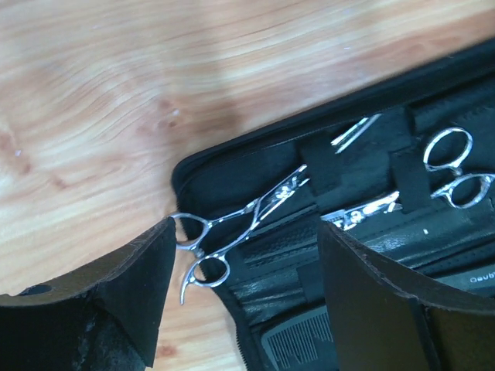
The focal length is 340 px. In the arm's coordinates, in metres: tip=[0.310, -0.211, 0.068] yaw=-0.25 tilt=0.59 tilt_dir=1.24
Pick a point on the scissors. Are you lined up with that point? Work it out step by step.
Scissors: pixel (345, 218)
Going straight down, the gripper lands at: (242, 193)
Offset right in the picture ~ 0.063 m
Offset up in the picture ~ -0.015 m
Picture right, in the arm's axes = (cos(yaw), sin(yaw)) = (cos(-0.25), sin(-0.25)) = (0.969, -0.247)
Picture up, in the arm's axes = (-sin(yaw), cos(yaw)) = (0.247, 0.969)
Move = offset right * picture right + offset up * picture up = 0.063 * (0.969, -0.247) + (-0.015) * (0.247, 0.969) = (0.057, -0.030) m
Target = tip + move = (0.310, -0.211) + (0.057, -0.030) = (0.367, -0.241) m
Length of the move = sqrt(0.057**2 + (-0.030)**2) = 0.064 m
Lined up (within 0.02 m)? 0.064 >= 0.02, so no
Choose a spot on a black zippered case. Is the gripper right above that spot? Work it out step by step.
Black zippered case: pixel (493, 90)
Going straight down, the gripper lands at: (242, 193)
Offset right in the picture ~ 0.137 m
Offset up in the picture ~ 0.061 m
Picture right, in the arm's axes = (cos(yaw), sin(yaw)) = (cos(-0.25), sin(-0.25)) = (0.969, -0.247)
Picture up, in the arm's axes = (-sin(yaw), cos(yaw)) = (0.247, 0.969)
Move = offset right * picture right + offset up * picture up = 0.137 * (0.969, -0.247) + 0.061 * (0.247, 0.969) = (0.148, 0.025) m
Target = tip + move = (0.310, -0.211) + (0.148, 0.025) = (0.458, -0.186) m
Length of the move = sqrt(0.148**2 + 0.025**2) = 0.150 m
Lined up (within 0.02 m)? 0.150 >= 0.02, so no
